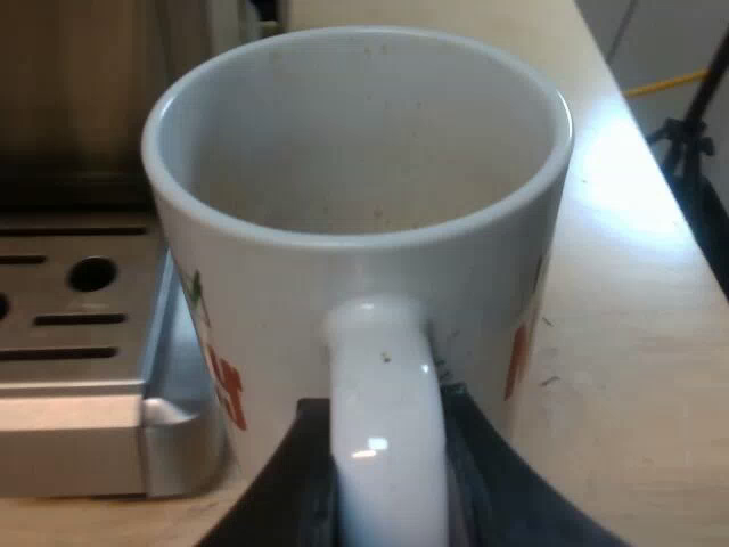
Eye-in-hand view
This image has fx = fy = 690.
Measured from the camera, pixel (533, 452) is 31.2 cm away.
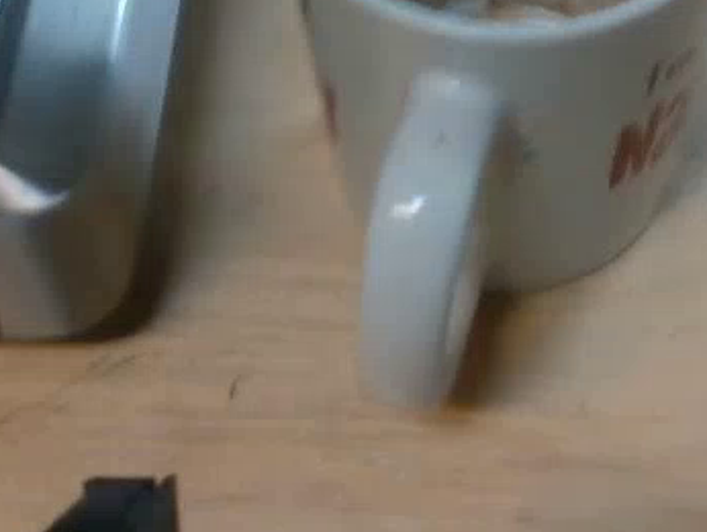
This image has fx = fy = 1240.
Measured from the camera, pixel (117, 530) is 10.7 cm away.
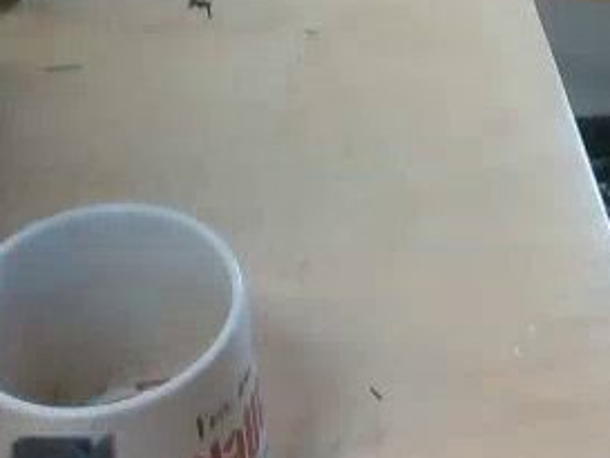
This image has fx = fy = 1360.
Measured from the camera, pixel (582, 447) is 46.4 cm away.
